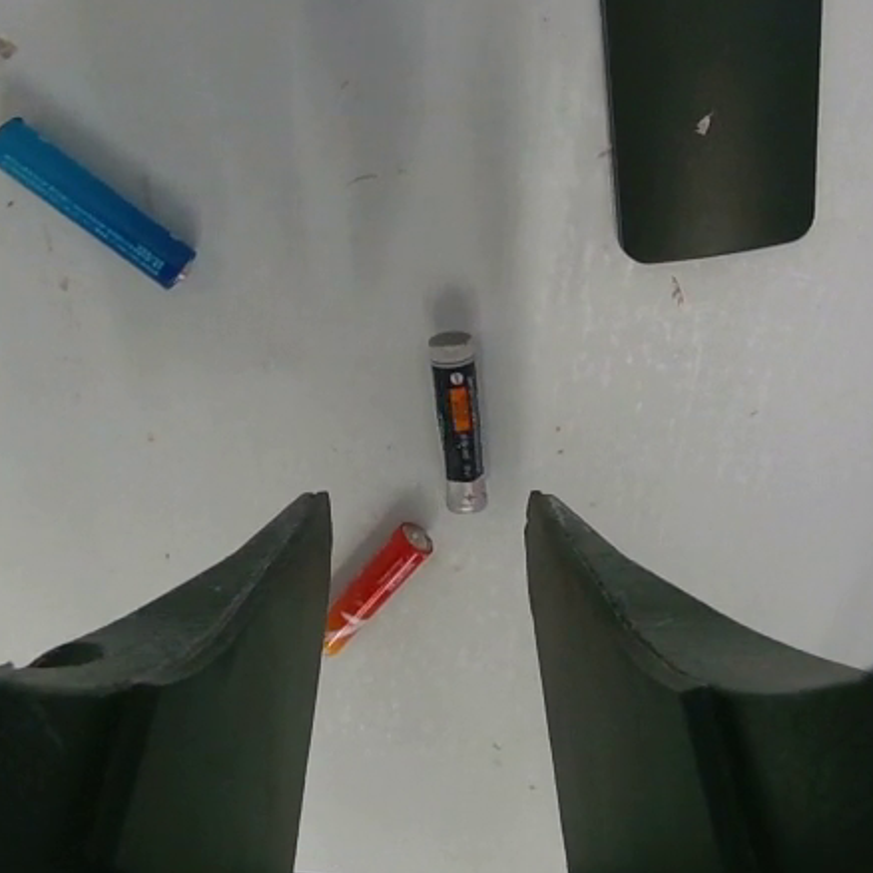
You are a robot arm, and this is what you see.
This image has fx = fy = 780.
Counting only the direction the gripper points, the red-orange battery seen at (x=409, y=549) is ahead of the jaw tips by 14 millimeters.
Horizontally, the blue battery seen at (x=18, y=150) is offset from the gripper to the left.
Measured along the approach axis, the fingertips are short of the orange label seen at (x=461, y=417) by 28 millimeters.
